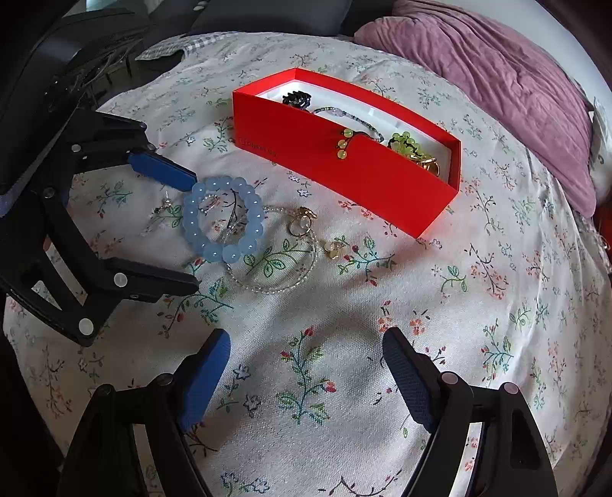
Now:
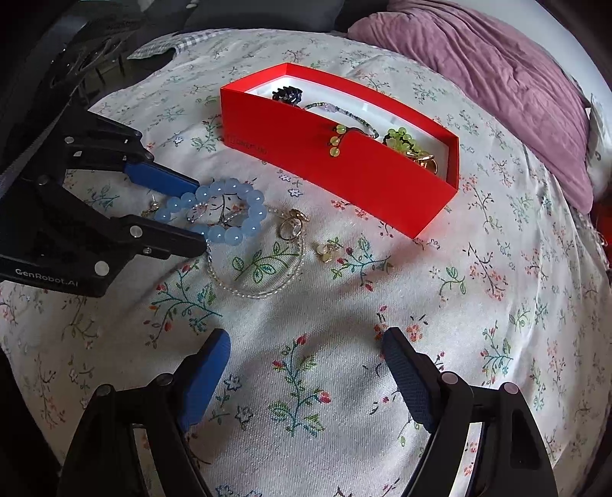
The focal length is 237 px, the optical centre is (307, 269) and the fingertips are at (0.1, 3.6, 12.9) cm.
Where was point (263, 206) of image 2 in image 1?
[273, 206]
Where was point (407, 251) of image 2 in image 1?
[411, 250]
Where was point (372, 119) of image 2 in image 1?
[378, 124]
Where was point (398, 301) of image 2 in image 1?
[401, 296]
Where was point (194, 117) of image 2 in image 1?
[205, 119]
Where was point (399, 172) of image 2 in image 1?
[403, 174]
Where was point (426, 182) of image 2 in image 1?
[429, 184]
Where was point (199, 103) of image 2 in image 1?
[209, 105]
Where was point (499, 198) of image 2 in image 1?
[501, 200]
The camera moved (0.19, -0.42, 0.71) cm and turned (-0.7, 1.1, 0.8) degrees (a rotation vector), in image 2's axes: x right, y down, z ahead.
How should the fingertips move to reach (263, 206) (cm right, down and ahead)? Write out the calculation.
Match in image 1: (273, 206)
Lens distortion: small
Corrected for the turn = (273, 206) rotated by (0.7, -1.1, -0.8) degrees = (267, 203)
Shift in x = 267 - 263 = 4 px, too small to triangulate
Depth ≈ 14.9 cm
Right of the camera = (x - centre x) × depth / focal length = (263 - 307) × 14.9 / 237 = -2.8 cm
Down from the camera = (y - centre y) × depth / focal length = (206 - 269) × 14.9 / 237 = -4.0 cm
Offset = (right, down, depth) - fingertips = (-2.8, -4.0, 14.9) - (0.1, 3.6, 12.9) = (-2.9, -7.6, 2.0) cm
If I closed now, would that point be between the fingertips? no
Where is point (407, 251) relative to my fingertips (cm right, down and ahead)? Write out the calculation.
Match in image 1: (411, 250)
Lens distortion: small
Corrected for the turn = (411, 250) rotated by (0.7, -1.1, -0.8) degrees = (405, 246)
Shift in y = 246 - 251 = -5 px, too small to triangulate
Depth ≈ 15.1 cm
Right of the camera ≈ 6.9 cm
Down from the camera ≈ -1.2 cm
Offset = (right, down, depth) - fingertips = (6.9, -1.2, 15.1) - (0.1, 3.6, 12.9) = (6.8, -4.8, 2.2) cm
If I closed now, would that point be between the fingertips? no
